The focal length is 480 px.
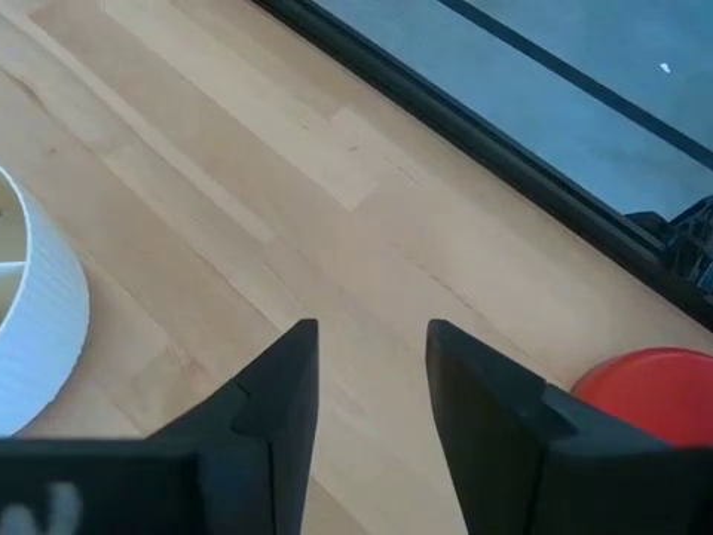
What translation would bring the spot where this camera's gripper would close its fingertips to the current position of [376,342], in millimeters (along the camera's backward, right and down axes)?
(-197, 8, 29)

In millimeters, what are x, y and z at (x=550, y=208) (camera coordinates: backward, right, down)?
(-361, 142, -43)

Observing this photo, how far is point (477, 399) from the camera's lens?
3.15 inches

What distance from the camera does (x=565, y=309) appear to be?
33.4 cm

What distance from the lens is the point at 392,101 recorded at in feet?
1.279

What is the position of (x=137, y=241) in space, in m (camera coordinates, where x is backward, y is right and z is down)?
(-0.312, -0.146, -0.017)

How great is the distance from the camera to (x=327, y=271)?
322mm

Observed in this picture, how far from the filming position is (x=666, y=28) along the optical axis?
6.089 ft

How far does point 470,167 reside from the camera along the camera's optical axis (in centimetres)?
37.3

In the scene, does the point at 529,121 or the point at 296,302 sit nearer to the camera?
the point at 296,302

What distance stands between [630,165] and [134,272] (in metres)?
1.640

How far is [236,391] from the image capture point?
0.070 metres

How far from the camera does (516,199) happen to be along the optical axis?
1.200 ft

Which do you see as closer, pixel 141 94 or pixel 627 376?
pixel 627 376

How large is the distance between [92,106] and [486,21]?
1.741 meters

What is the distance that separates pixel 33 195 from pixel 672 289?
1.443 ft

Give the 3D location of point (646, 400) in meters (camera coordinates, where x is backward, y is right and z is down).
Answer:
(-0.290, 0.170, 0.078)

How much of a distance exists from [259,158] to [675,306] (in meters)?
0.311

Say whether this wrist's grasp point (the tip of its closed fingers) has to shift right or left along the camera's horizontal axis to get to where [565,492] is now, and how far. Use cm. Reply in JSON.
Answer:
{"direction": "right", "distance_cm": 2.0}

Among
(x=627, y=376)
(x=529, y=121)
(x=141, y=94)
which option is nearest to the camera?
(x=627, y=376)

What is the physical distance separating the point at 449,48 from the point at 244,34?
144.9 centimetres

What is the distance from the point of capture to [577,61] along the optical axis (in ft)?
5.662

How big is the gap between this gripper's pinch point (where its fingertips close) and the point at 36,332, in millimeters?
181

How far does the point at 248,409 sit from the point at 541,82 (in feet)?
6.020

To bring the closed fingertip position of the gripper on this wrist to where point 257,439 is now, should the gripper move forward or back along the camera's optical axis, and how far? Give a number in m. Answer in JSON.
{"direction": "back", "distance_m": 0.052}

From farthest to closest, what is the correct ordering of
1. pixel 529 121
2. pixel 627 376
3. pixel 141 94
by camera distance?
pixel 529 121 → pixel 141 94 → pixel 627 376

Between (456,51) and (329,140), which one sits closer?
(329,140)
